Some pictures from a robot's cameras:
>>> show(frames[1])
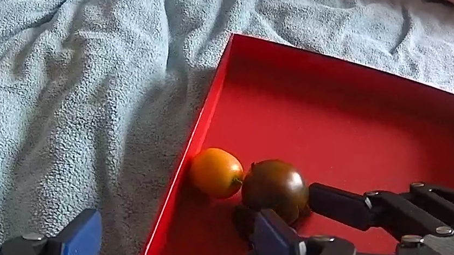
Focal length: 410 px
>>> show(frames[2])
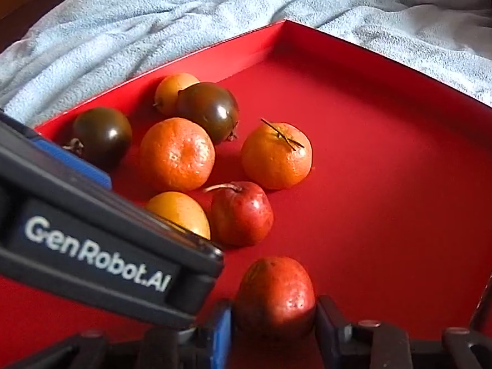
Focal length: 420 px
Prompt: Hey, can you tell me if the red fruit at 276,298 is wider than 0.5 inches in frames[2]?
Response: Yes.

